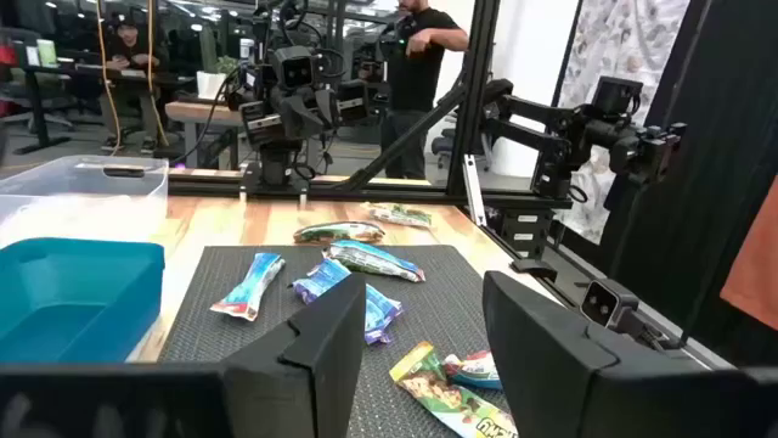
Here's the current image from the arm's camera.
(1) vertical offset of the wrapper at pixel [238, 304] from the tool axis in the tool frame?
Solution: Go 15.1 centimeters down.
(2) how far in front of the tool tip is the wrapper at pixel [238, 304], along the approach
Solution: Roughly 23.7 centimeters ahead of the tips.
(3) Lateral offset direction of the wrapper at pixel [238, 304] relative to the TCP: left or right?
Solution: Left, no doubt.
